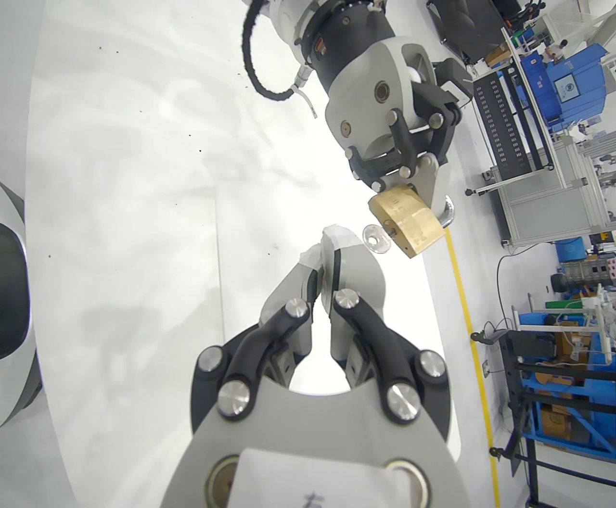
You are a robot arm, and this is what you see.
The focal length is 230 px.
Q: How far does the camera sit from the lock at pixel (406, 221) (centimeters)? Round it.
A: 14
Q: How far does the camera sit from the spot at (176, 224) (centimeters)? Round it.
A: 26
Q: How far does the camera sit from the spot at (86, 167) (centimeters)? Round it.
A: 22
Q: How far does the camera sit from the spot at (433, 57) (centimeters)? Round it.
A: 281
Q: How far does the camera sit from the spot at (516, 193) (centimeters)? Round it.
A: 254
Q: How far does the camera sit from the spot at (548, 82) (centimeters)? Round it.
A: 179
